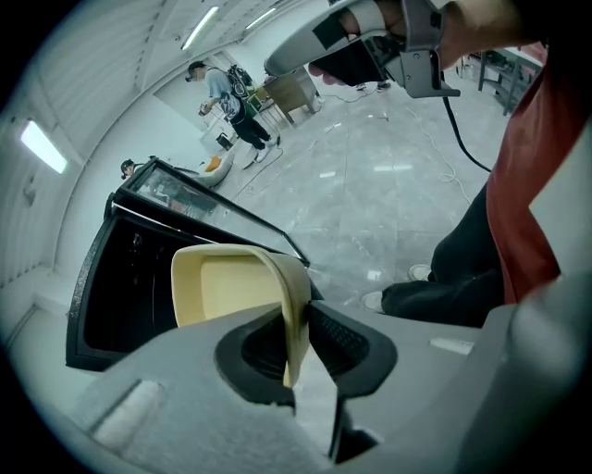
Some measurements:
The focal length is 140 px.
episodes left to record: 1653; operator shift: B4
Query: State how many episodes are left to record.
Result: 1653 episodes
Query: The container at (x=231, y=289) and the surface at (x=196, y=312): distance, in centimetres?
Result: 7 cm
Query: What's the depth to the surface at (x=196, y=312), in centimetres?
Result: 14 cm
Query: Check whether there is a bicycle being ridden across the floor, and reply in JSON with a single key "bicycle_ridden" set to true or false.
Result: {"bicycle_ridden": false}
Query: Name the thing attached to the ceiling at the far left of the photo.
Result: A lit tube light
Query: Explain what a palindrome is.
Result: A palindrome is a word or phrase that reads the same forwards and backwards.
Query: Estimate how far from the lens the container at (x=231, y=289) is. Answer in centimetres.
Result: 14 cm
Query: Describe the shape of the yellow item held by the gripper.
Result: Rectangular with rounded corners
